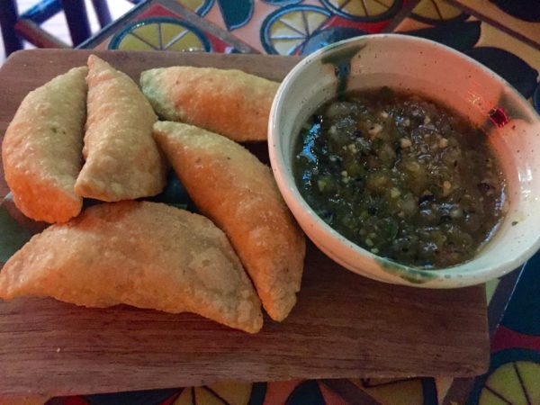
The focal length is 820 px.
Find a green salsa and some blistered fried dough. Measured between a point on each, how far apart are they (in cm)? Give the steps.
Green salsa: pixel (401, 177), depth ≈ 36.3 cm
Blistered fried dough: pixel (240, 209), depth ≈ 36.2 cm
Gap in the image plane ≈ 7.3 cm
Depth gap = 36.3 - 36.2 = 0.1 cm
Distance = √(gap in the image plane² + depth gap²) = √(7.3² + 0.1²) = 7.3 cm
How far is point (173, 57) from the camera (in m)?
0.435
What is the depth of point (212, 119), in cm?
39.4
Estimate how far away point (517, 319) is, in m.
0.401
